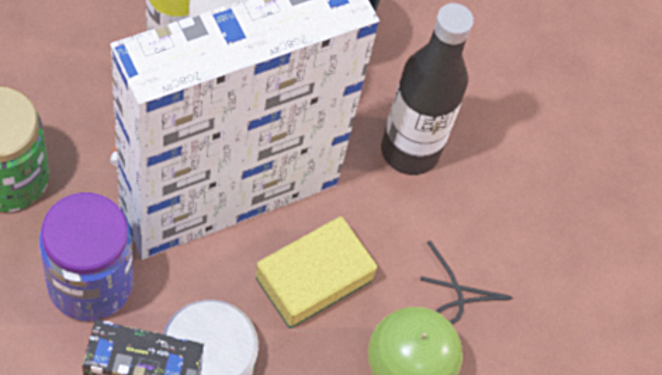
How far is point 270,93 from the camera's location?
1089mm

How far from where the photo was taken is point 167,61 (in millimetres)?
1026

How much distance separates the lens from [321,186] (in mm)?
1303

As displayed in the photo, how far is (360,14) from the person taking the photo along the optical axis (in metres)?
1.065

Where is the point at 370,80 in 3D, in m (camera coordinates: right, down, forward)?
(0.040, -0.108, 1.378)

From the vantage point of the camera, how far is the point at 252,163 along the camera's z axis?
1.189m

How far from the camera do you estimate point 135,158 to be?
3.618 feet

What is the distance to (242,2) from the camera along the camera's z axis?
105.8 centimetres

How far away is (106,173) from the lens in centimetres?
129.8

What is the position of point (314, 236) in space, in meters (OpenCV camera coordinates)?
(-0.016, 0.045, 1.254)

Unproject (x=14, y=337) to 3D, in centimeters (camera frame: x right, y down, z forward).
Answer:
(-28.1, 13.4, 121.5)

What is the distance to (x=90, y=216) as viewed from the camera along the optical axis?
114.8 centimetres
